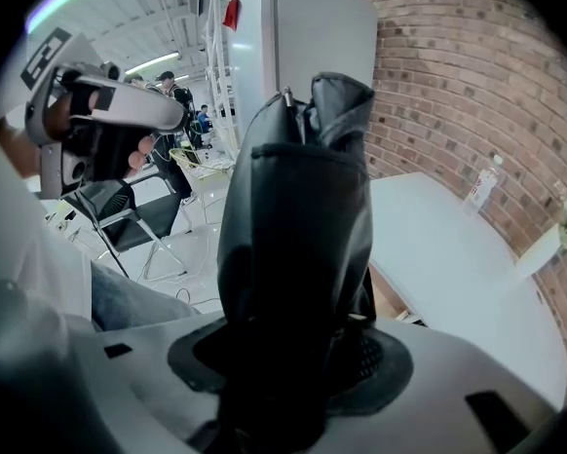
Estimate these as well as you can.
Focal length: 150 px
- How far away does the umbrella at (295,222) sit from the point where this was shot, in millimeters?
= 57
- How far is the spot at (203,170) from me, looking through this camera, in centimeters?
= 114.0
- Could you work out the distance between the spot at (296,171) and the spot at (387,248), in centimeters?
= 26.4
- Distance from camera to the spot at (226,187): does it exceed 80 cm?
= yes
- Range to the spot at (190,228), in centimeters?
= 126.7
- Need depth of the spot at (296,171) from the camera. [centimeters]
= 5.4
